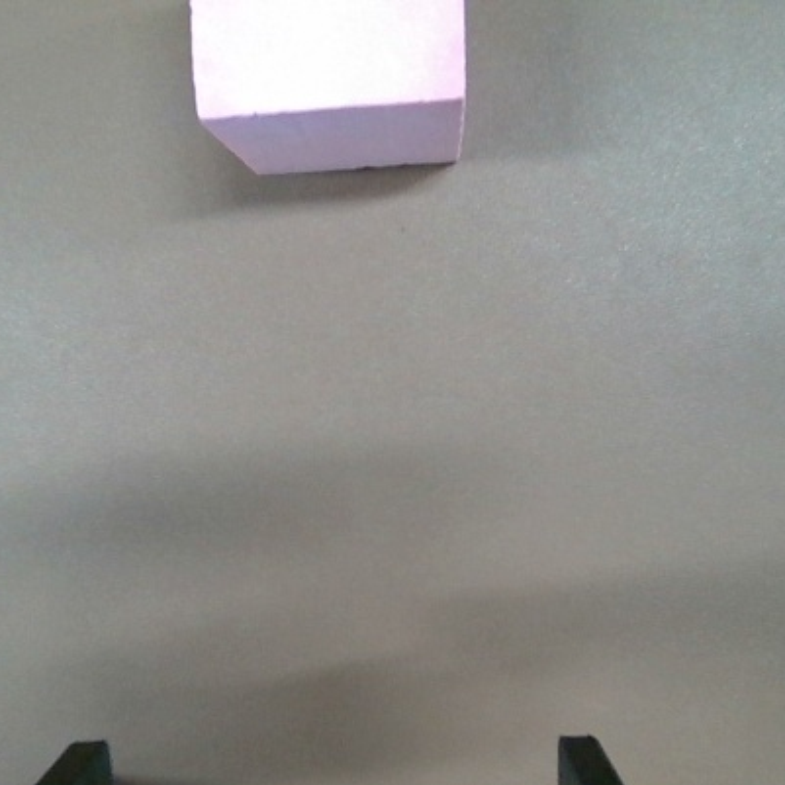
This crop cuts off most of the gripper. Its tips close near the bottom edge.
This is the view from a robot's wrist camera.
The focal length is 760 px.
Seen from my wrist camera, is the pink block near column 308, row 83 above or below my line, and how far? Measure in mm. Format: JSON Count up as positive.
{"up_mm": 143}
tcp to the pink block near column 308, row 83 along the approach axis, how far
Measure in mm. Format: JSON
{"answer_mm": 16}
